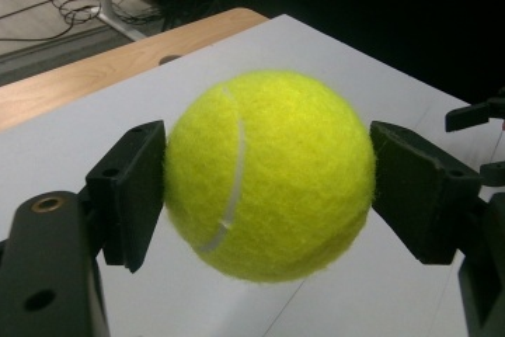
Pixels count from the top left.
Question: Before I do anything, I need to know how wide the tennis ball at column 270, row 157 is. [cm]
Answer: 6.6 cm

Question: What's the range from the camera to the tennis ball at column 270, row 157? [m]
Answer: 0.080 m

